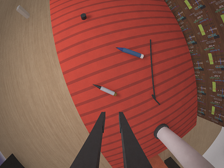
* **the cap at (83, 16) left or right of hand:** left
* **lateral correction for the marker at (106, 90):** left
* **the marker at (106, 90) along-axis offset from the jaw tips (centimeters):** 19.7
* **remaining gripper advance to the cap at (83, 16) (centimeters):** 23.3
